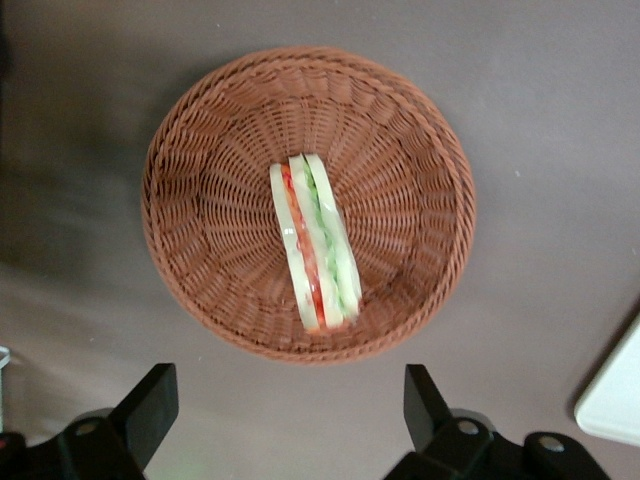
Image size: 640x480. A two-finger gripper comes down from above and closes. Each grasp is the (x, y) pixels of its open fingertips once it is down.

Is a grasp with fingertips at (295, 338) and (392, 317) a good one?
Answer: No

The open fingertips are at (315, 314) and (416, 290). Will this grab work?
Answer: No

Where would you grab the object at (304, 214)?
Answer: [[272, 274], [374, 249]]

